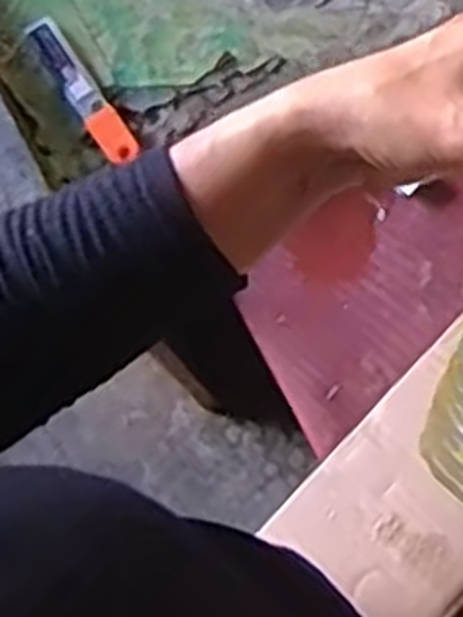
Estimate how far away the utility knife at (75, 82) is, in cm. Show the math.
Edge pixels: (32, 23), (130, 160)
Physical size across the line of sight ≈ 13.5 cm
Apparent size = √((130 - 32)² + (160 - 23)²) = 168 px
Focal length ≈ 1030 px
Depth = focal length × physical size / apparent size = 1030 × 13.5 / 168 = 82.8 cm
